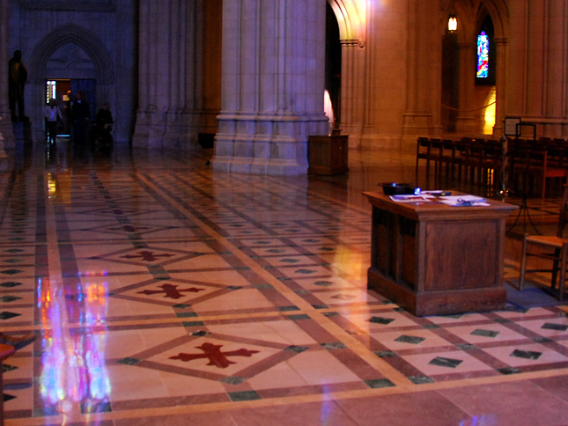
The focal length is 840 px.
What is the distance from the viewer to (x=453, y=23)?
33734 millimetres

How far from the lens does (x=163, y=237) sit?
9.67 m

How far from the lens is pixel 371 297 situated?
6.84 meters

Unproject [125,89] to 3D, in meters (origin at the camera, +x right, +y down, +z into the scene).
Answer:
(-5.96, -4.68, 31.65)

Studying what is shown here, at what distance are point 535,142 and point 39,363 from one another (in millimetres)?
14022

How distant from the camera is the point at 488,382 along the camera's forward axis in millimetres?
4843

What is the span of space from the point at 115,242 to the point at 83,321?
3.32m

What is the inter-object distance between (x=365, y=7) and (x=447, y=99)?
7.76 m

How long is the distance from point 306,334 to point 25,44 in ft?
90.6

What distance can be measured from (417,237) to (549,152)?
1062 centimetres

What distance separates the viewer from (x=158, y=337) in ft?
18.6

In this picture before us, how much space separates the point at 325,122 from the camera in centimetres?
1940

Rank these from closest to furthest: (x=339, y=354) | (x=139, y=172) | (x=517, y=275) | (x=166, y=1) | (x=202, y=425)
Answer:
1. (x=202, y=425)
2. (x=339, y=354)
3. (x=517, y=275)
4. (x=139, y=172)
5. (x=166, y=1)

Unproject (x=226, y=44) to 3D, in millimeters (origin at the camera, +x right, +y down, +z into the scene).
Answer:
(-1315, -3877, 19118)

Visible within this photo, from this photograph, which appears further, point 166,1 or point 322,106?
point 166,1

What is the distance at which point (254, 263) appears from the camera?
821 centimetres

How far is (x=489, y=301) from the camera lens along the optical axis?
253 inches

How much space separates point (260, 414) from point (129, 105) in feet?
93.4

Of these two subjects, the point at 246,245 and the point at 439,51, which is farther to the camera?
the point at 439,51

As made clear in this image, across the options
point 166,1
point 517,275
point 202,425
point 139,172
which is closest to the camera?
point 202,425

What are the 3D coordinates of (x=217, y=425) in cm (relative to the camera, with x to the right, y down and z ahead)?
(-32, 103, 418)

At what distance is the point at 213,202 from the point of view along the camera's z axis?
42.3 ft

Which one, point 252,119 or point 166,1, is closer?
point 252,119
